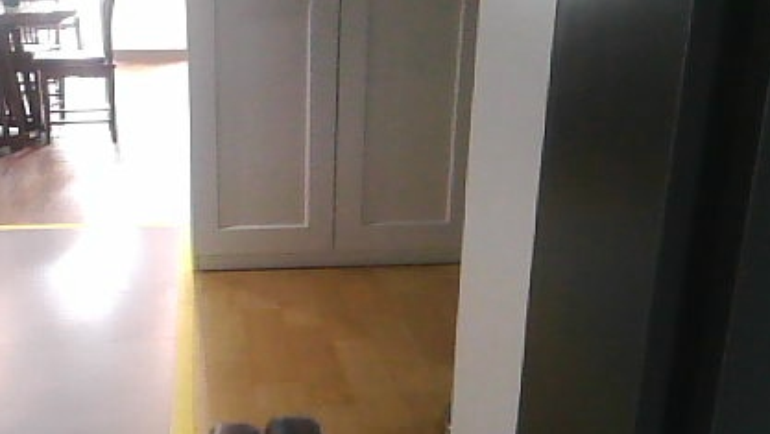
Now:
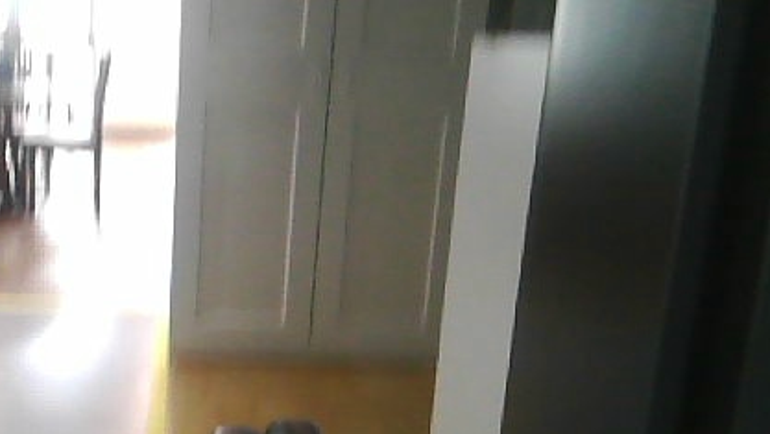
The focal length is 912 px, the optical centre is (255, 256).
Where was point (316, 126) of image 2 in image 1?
[329, 17]
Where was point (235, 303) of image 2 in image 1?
[257, 206]
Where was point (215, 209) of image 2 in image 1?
[230, 110]
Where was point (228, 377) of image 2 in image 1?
[253, 279]
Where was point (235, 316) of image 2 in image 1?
[257, 219]
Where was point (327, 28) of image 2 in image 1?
out of view
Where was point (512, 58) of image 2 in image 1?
out of view
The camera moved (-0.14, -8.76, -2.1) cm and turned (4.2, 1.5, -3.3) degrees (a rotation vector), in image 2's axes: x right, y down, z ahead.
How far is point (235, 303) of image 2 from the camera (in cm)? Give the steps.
In image 1: (257, 206)
Lens distortion: small
With the camera's turn undone = (257, 206) rotated by (-4.2, -1.5, 3.3) degrees = (234, 272)
Shift in y = 272 - 303 = -31 px
Pixels from centre = 272 - 256 = 16 px
Depth = (focal length * move down - pixels from centre * move ahead) / shift = (912 * (-8.76) - 16 * (-2.1)) / (-31) = (-7989.12 - (-33.6)) / (-31) = -7955.52 / (-31) = 256.6 cm
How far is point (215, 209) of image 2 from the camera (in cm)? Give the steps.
In image 1: (230, 110)
Lens distortion: small
With the camera's turn undone = (230, 110) rotated by (-4.2, -1.5, 3.3) degrees = (213, 176)
Shift in y = 176 - 209 = -33 px
Pixels from centre = 176 - 256 = -80 px
Depth = (focal length * move down - pixels from centre * move ahead) / shift = (912 * (-8.76) - (-80) * (-2.1)) / (-33) = (-7989.12 - 168) / (-33) = -8157.12 / (-33) = 247.2 cm
